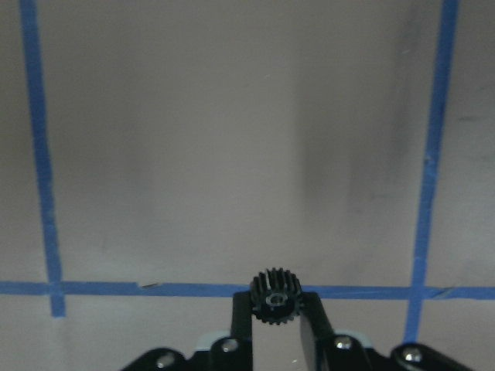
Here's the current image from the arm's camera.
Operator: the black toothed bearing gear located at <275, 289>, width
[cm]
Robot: 2.0cm.
